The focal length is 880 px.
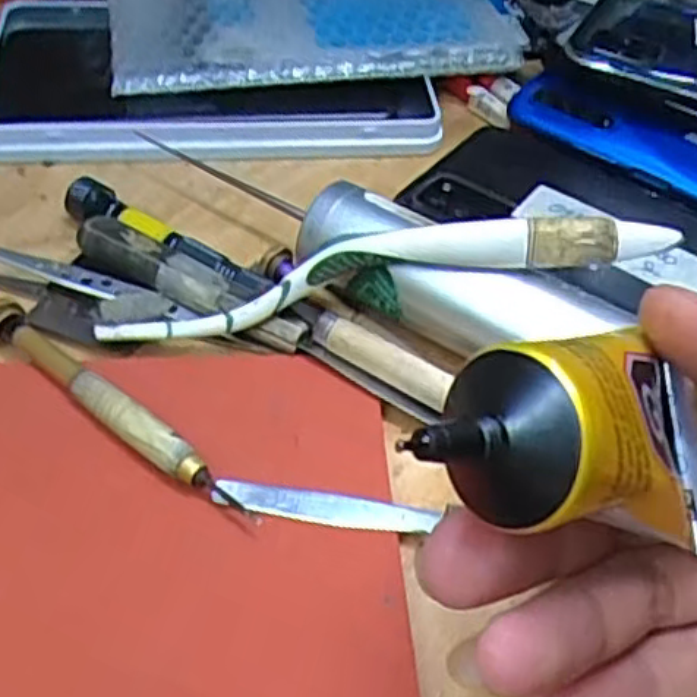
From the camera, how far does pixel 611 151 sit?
339mm

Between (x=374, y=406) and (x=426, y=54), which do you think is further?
(x=426, y=54)

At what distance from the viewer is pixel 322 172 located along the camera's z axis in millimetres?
344

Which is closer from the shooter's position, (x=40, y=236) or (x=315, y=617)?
(x=315, y=617)

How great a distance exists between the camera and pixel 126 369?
26.0cm

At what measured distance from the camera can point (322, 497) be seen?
233mm

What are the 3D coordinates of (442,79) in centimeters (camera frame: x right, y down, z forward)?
(4.0, -11.3, 37.0)

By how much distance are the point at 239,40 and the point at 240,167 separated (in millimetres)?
60

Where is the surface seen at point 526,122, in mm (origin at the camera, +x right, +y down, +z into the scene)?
(72, -91, 353)

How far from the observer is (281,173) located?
0.344 metres

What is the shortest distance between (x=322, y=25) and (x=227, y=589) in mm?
254

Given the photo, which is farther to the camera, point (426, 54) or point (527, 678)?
point (426, 54)

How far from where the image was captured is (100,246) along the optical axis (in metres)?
0.285

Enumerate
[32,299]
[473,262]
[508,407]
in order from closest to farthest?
1. [508,407]
2. [473,262]
3. [32,299]

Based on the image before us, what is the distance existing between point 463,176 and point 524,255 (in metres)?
0.080

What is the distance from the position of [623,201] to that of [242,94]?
151mm

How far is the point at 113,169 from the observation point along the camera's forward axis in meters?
0.339

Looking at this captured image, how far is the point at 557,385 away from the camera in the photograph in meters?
0.130

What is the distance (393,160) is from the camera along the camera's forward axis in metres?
0.348

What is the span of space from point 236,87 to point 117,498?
183 mm

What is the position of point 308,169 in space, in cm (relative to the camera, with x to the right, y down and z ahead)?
(-1.6, -7.0, 34.4)

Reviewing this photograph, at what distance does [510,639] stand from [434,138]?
24.7cm

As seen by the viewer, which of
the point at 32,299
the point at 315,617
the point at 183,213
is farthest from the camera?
the point at 183,213
